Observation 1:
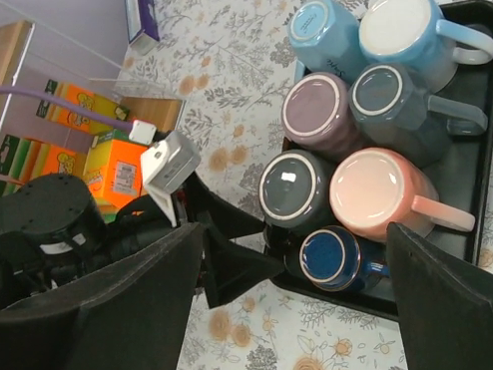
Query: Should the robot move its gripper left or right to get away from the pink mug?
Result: left
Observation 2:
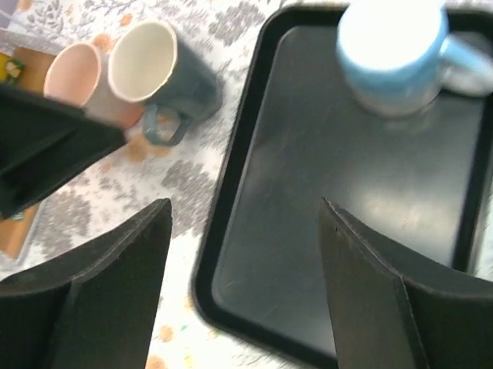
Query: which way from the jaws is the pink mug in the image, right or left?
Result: left
